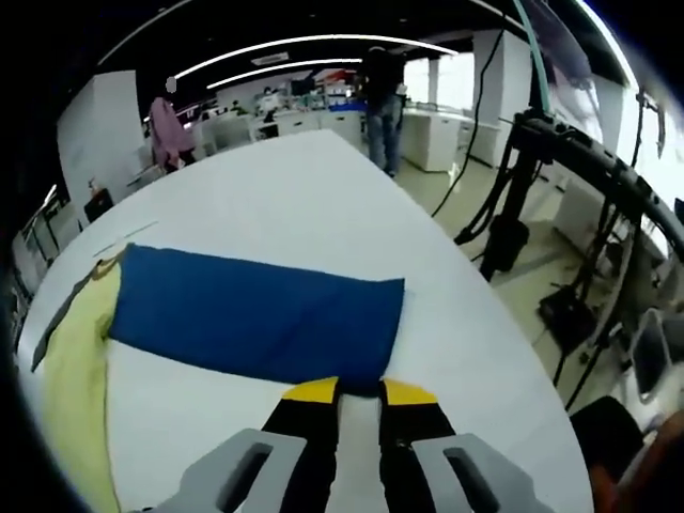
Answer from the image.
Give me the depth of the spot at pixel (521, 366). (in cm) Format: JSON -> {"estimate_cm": 12.9}
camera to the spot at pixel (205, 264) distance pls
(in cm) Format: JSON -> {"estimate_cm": 21.1}
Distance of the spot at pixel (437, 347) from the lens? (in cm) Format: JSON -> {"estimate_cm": 14.9}
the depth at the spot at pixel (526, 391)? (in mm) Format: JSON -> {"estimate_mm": 115}
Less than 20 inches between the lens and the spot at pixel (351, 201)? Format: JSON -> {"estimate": true}
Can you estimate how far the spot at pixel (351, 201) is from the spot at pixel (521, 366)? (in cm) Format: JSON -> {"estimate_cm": 26.5}
